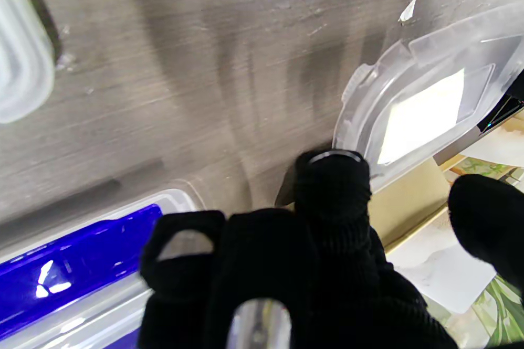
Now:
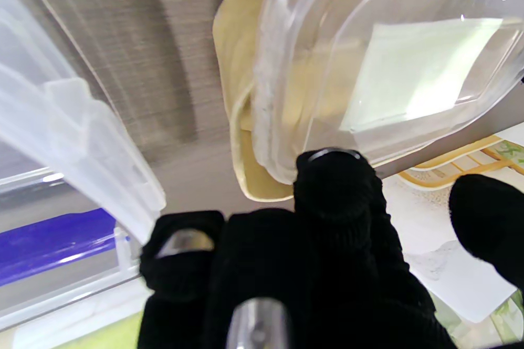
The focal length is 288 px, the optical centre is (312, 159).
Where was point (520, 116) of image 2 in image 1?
[476, 137]
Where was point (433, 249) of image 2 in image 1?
[423, 260]
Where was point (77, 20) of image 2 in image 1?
[212, 194]
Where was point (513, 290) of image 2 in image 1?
[487, 283]
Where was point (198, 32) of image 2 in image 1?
[264, 178]
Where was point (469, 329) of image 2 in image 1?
[457, 320]
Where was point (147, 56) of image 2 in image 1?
[238, 196]
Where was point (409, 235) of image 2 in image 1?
[402, 252]
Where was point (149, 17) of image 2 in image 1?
[242, 181]
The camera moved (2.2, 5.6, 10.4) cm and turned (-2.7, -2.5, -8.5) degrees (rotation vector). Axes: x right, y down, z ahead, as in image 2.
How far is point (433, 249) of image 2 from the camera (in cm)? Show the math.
Same point in image 1: (423, 260)
Lens distortion: small
Corrected for the turn = (423, 260) rotated by (2.7, 2.5, 8.5) degrees = (420, 263)
Parallax in y = 263 - 249 = 14 px
Pixels from centre = 263 - 159 = 104 px
Depth = (focal length * move down - pixels from centre * move ahead) / parallax = (288 * 5.6 - 104 * 10.4) / 14 = (1612.8 - 1081.6) / 14 = 531.2 / 14 = 37.9 cm
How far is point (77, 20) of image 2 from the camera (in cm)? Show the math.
Same point in image 1: (212, 194)
Lens distortion: small
Corrected for the turn = (212, 194) rotated by (2.7, 2.5, 8.5) degrees = (223, 166)
Parallax in x = 223 - 77 = 146 px
Pixels from centre = 223 - 312 = -89 px
Depth = (focal length * move right - pixels from centre * move ahead) / parallax = (288 * 2.2 - (-89) * 10.4) / 146 = (633.6 - (-925.6)) / 146 = 1559.2 / 146 = 10.7 cm
